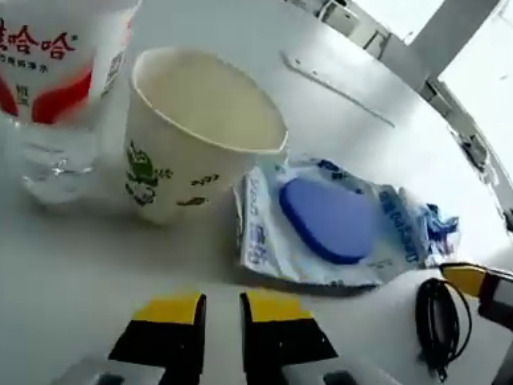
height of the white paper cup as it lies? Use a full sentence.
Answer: The white paper cup rises 3.2 inches from the tabletop.
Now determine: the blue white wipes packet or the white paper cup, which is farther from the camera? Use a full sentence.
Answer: In this photo, of the blue white wipes packet and the white paper cup, the more distant one is the blue white wipes packet.
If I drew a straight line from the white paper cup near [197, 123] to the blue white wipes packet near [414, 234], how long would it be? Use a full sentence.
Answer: Measured in 3D, the distance from the white paper cup near [197, 123] to the blue white wipes packet near [414, 234] is 9.4 inches.
